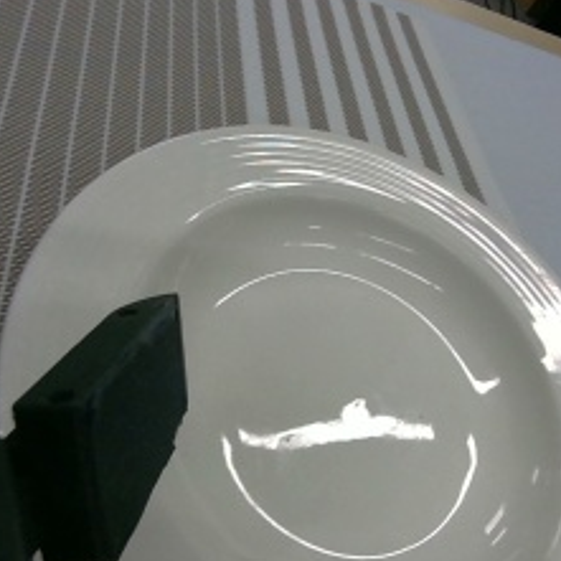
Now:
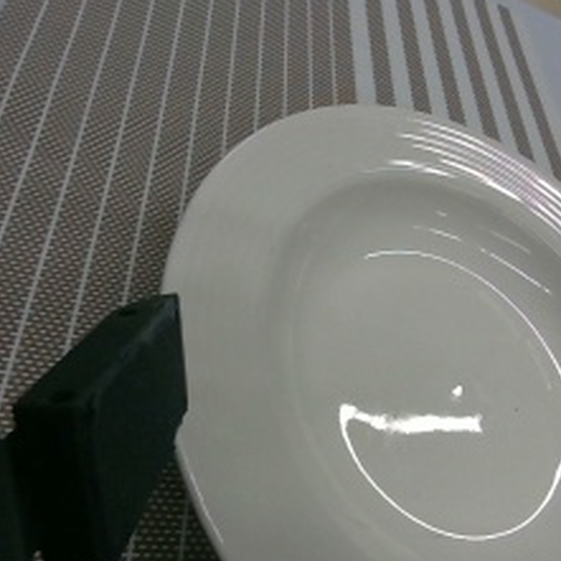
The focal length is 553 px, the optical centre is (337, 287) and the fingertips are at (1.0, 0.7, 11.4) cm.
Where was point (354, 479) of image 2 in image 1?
[239, 511]
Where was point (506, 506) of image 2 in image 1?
[408, 521]
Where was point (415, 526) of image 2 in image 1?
[308, 553]
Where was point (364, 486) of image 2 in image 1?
[251, 517]
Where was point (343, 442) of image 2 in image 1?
[228, 473]
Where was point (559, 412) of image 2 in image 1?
[466, 419]
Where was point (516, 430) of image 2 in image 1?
[422, 442]
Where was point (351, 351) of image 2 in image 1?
[238, 375]
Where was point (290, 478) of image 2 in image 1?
[152, 520]
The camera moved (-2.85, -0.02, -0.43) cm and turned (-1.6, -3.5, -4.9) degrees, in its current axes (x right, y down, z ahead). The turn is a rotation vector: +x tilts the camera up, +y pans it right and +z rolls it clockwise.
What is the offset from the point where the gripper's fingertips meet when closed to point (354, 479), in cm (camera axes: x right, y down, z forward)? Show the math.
Match in image 1: (239, 511)
Lens distortion: small
Corrected for the turn = (239, 511) rotated by (1.6, 3.5, 4.9) degrees = (257, 484)
Shift in x = 257 − 354 = -97 px
Pixels from centre = 257 − 337 = -80 px
Depth = (focal length × move right − pixels from centre × move ahead) / shift = (553 × (-2.85) − (-80) × (-0.43)) / (-97) = (-1576.05 − 34.4) / (-97) = -1610.45 / (-97) = 16.6 cm
Right of the camera = (x − centre x) × depth / focal length = (354 − 337) × 16.6 / 553 = 0.5 cm
Down from the camera = (y − centre y) × depth / focal length = (479 − 287) × 16.6 / 553 = 5.8 cm
From the fingertips = (right, down, depth) − fingertips = (0.5, 5.8, 16.6) − (1.0, 0.7, 11.4) = (-0.5, 5.1, 5.2) cm
Would closing now pinch that exact spot? no
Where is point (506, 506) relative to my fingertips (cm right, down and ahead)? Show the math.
Match in image 1: (408, 521)
Lens distortion: small
Corrected for the turn = (408, 521) rotated by (1.6, 3.5, 4.9) degrees = (422, 512)
Shift in x = 422 − 506 = -84 px
Pixels from centre = 422 − 337 = 85 px
Depth = (focal length × move right − pixels from centre × move ahead) / shift = (553 × (-2.85) − 85 × (-0.43)) / (-84) = (-1576.05 − (-36.55)) / (-84) = -1539.5 / (-84) = 18.3 cm
Right of the camera = (x − centre x) × depth / focal length = (506 − 337) × 18.3 / 553 = 5.6 cm
Down from the camera = (y − centre y) × depth / focal length = (506 − 287) × 18.3 / 553 = 7.2 cm
From the fingertips = (right, down, depth) − fingertips = (5.6, 7.2, 18.3) − (1.0, 0.7, 11.4) = (4.6, 6.5, 6.9) cm
Would closing now pinch that exact spot? no
